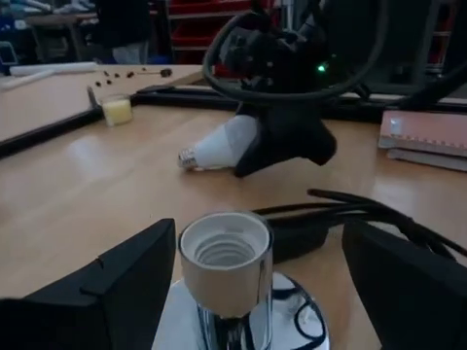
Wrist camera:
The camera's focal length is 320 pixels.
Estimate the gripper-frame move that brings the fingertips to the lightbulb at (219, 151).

Left 23 mm, down 32 mm and forward 228 mm.

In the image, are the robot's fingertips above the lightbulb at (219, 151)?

No.

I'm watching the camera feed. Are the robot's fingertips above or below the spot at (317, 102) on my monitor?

Below.

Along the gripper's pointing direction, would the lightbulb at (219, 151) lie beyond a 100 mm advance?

Yes.

